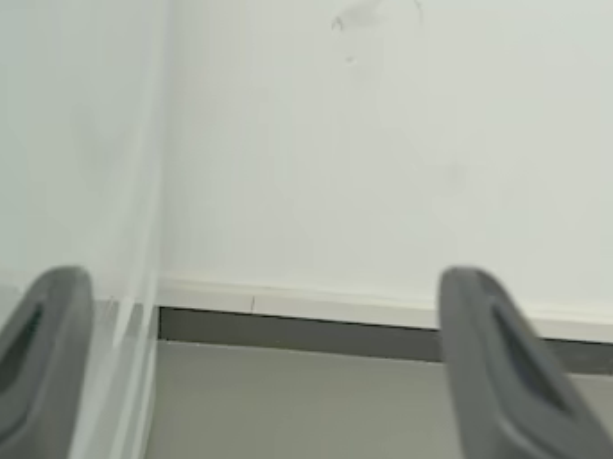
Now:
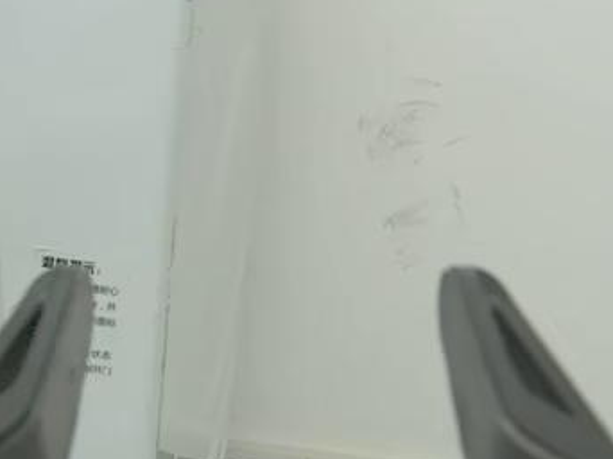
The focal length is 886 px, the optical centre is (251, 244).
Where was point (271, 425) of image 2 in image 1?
[212, 261]
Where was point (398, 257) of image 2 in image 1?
[350, 64]
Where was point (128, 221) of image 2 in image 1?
out of view
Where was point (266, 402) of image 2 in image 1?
[206, 237]
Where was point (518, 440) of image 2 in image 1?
on the gripper
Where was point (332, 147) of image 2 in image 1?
out of view
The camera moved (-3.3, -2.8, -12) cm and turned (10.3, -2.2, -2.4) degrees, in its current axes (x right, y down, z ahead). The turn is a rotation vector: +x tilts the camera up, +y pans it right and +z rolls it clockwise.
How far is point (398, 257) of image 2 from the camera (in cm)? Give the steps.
In image 1: (350, 64)
Lens distortion: small
Without the rotation = (350, 64) rotated by (-10.3, 2.2, 2.4) degrees = (386, 230)
Shift in y = 230 - 257 = -27 px
Pixels from centre = 230 - 244 = -14 px
Depth = (focal length * move down - pixels from centre * move ahead) / shift = (886 * (-2.8) - (-14) * (-12)) / (-27) = (-2480.8 - 168) / (-27) = -2648.8 / (-27) = 98.1 cm
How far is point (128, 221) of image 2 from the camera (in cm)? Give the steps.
In image 1: out of view, so can't triangulate
Depth by eye ≈ 32.4 cm
